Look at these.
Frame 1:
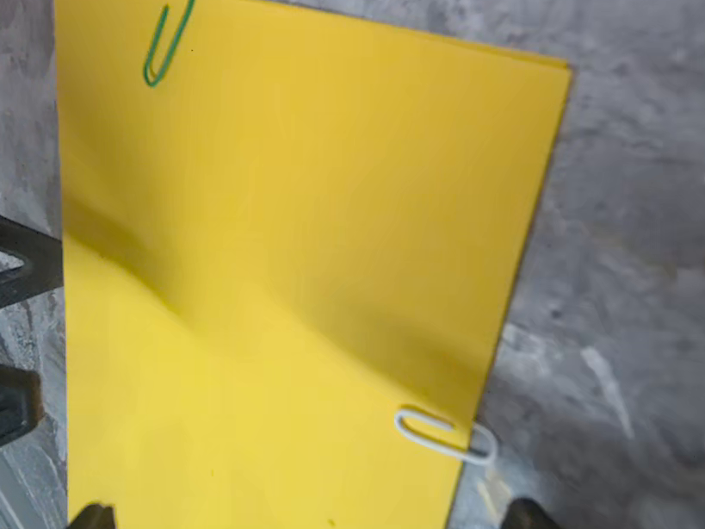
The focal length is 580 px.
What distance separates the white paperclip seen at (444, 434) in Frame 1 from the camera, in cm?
It's roughly 11.8 centimetres from the lens.
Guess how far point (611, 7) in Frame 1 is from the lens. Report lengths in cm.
It's about 8.2 centimetres away.
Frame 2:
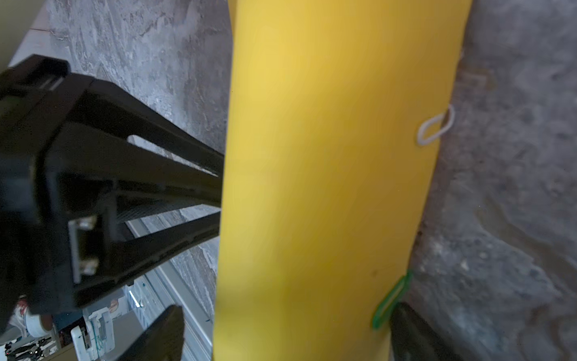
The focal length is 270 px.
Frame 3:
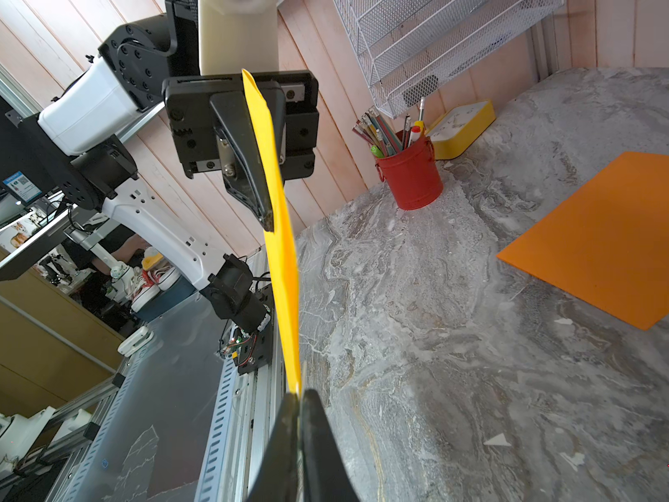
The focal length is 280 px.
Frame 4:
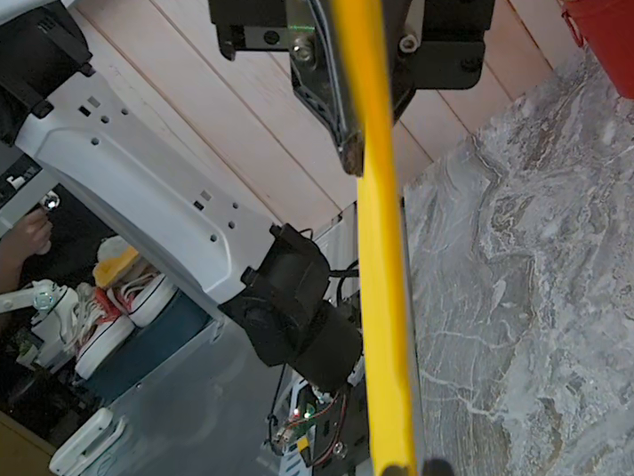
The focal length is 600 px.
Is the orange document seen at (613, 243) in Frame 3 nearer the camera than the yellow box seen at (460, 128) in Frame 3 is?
yes
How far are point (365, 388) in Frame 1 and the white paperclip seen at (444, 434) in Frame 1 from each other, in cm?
Just about 1.9 centimetres.
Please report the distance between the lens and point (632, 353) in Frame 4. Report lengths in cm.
The camera is 36.7 centimetres from point (632, 353) in Frame 4.
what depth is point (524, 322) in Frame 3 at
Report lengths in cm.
Somewhere near 33.0 centimetres.
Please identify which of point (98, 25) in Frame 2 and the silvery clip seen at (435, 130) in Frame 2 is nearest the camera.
I'd say the silvery clip seen at (435, 130) in Frame 2.
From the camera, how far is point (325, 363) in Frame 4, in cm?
The depth is 54.9 centimetres.
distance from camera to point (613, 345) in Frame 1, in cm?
Estimated at 9.4 centimetres.
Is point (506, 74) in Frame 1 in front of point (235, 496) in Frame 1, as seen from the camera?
yes
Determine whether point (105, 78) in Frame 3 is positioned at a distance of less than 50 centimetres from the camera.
yes
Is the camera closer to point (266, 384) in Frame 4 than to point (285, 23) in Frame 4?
no
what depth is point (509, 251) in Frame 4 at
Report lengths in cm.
52.6 centimetres or so.
